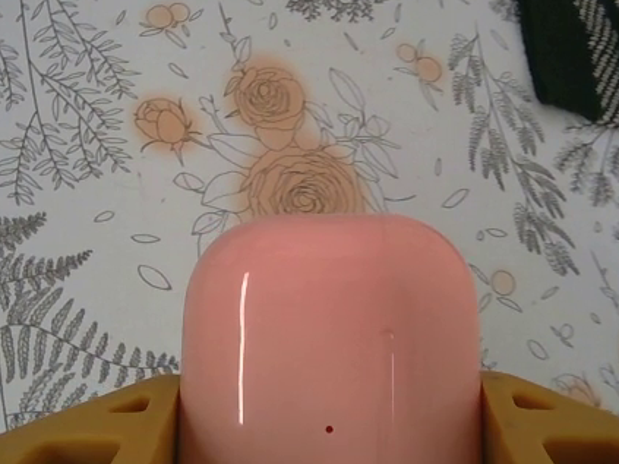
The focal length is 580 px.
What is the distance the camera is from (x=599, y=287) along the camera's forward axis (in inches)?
8.43

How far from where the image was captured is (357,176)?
0.211m

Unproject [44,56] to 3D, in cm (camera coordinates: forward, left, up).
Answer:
(20.5, 9.5, 6.3)

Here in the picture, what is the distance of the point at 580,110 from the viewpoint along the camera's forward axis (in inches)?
9.08

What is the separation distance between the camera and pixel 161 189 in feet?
0.648

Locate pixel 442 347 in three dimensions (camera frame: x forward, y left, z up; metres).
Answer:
(0.080, -0.018, -0.016)

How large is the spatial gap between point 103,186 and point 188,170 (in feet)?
0.093

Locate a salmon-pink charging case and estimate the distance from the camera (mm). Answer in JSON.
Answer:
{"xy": [328, 359], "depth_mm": 79}

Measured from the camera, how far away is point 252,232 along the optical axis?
0.085 metres

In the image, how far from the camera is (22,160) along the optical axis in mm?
193

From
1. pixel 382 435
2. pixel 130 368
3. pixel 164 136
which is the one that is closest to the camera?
pixel 382 435

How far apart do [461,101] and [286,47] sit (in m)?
0.074

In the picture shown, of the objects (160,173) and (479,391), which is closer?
(479,391)

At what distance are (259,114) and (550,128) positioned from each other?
0.119 m

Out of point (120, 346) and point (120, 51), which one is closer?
point (120, 346)

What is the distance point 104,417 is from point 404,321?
42 mm

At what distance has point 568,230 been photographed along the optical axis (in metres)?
0.219

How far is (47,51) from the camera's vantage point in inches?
8.08
